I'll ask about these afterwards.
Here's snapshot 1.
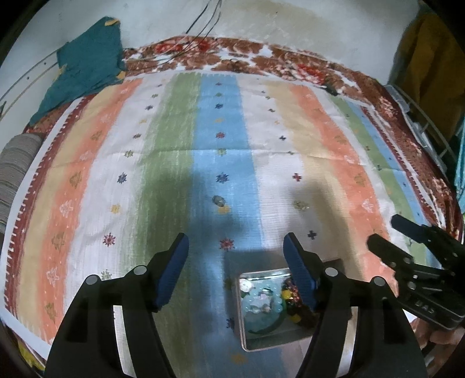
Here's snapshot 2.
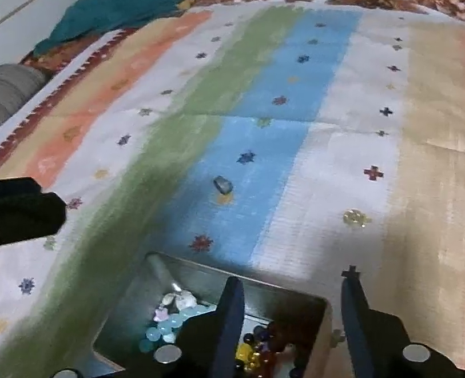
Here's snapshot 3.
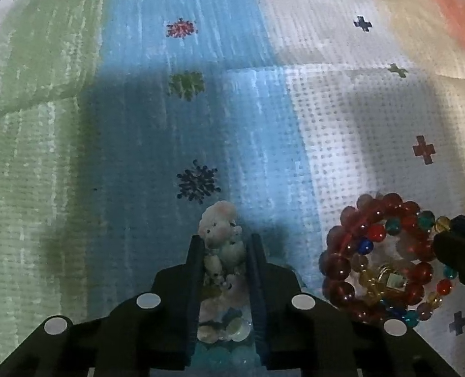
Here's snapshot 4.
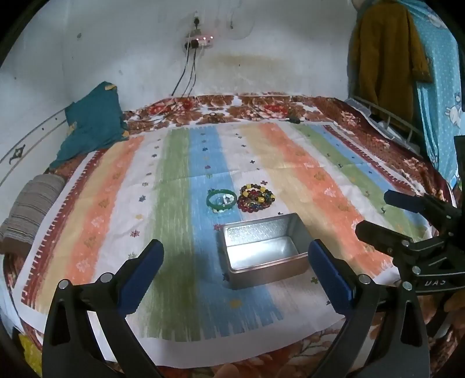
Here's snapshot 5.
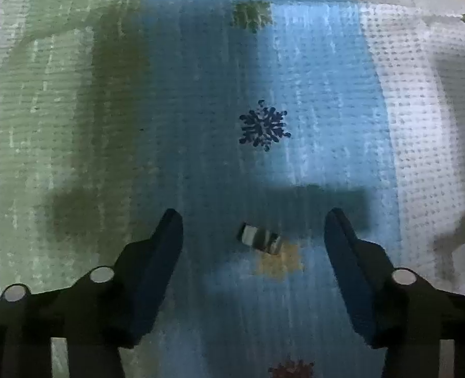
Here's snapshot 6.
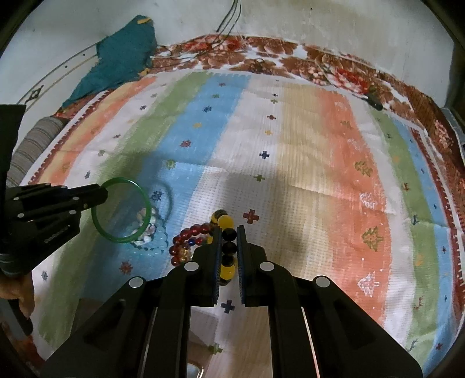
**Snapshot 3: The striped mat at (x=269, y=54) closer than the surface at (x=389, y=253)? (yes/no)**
No.

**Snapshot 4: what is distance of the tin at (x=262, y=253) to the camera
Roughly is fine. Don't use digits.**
Thirty-two centimetres.

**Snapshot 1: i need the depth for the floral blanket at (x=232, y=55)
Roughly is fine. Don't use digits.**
Sixty-three centimetres.

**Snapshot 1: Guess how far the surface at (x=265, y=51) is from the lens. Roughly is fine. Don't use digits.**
Sixty-five centimetres.

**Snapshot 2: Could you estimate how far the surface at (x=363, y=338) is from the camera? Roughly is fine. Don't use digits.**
Eight centimetres.

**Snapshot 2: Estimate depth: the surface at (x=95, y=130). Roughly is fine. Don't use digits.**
Fifty-two centimetres.

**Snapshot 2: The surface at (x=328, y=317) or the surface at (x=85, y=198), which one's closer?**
The surface at (x=328, y=317).

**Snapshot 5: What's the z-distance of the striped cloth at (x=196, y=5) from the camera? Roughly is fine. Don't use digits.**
Fourteen centimetres.

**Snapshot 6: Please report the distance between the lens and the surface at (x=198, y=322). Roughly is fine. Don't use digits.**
Sixteen centimetres.

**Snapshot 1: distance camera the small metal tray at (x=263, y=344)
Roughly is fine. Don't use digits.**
Seventeen centimetres.

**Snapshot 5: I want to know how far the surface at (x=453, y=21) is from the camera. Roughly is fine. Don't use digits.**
Fourteen centimetres.

